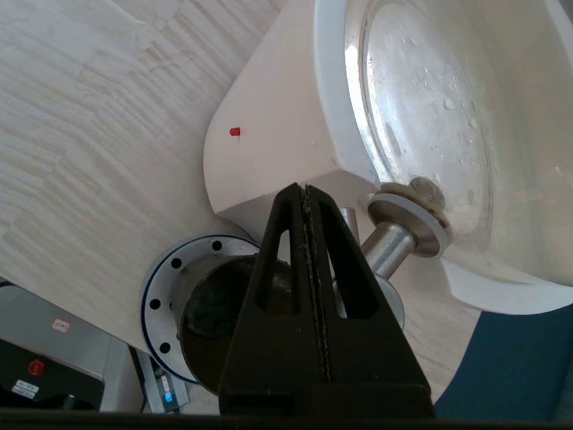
The picture puts the point at column 111, row 122 at a depth of 322 mm.
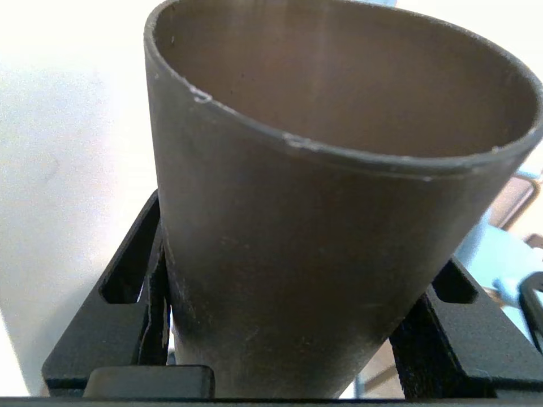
The picture puts the point at column 132, row 128 at a depth of 159 mm.
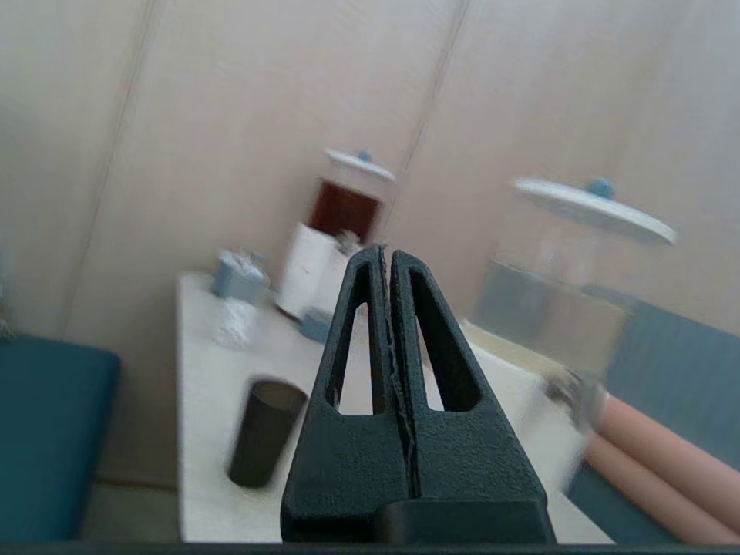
The picture puts the point at column 277, row 348 at a depth of 1124 mm.
